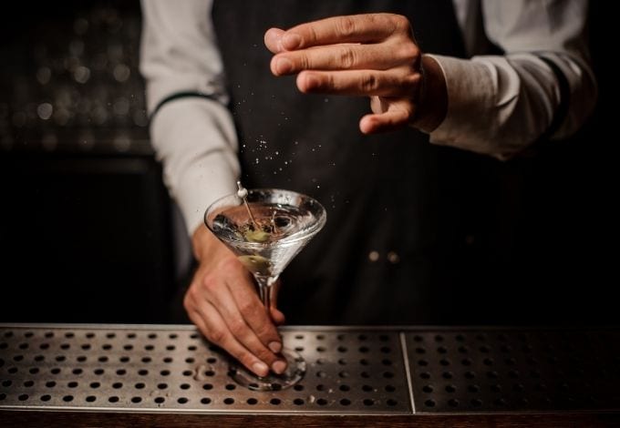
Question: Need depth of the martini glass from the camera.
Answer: I'd say 85.7 cm.

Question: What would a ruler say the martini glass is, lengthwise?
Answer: 17.2 cm end to end.

